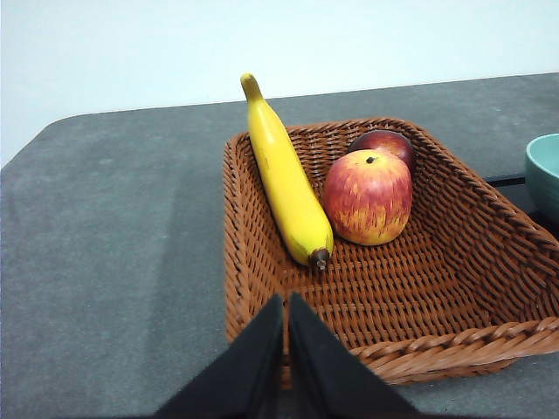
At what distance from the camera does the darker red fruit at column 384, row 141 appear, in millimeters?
Around 352 mm.
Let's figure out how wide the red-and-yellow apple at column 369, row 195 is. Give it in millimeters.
Best guess: 68 mm.
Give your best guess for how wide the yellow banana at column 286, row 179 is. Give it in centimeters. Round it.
About 4 cm.
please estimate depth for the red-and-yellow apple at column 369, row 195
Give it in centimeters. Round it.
About 29 cm from the camera.
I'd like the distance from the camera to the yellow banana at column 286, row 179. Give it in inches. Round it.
The yellow banana at column 286, row 179 sits about 13 in away.
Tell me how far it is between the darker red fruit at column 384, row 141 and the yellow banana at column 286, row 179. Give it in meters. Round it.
They're about 0.10 m apart.
